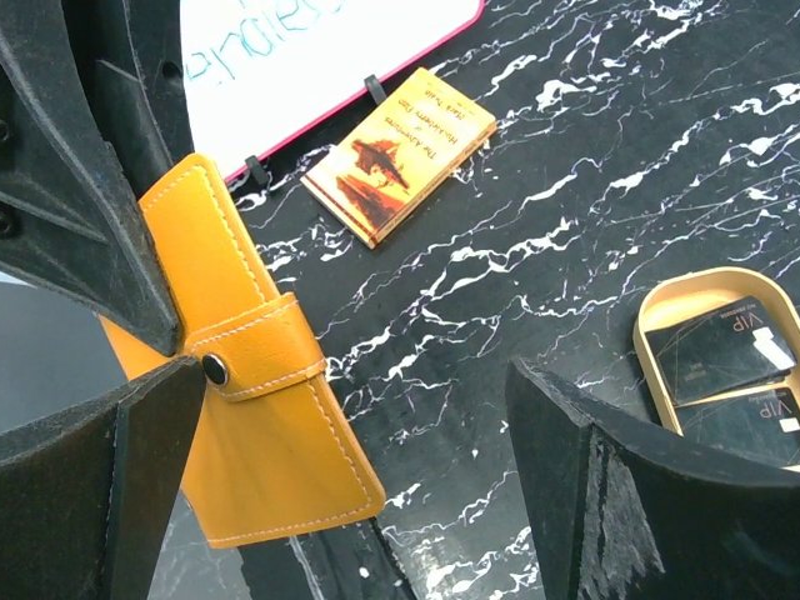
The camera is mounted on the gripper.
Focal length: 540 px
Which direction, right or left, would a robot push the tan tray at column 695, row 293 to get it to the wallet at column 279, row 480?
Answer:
Left.
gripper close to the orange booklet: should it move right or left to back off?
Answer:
Left.
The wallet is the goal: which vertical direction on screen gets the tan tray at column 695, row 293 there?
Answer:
Down.
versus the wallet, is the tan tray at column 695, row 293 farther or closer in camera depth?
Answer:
Farther.
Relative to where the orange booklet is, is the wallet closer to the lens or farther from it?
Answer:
Closer.
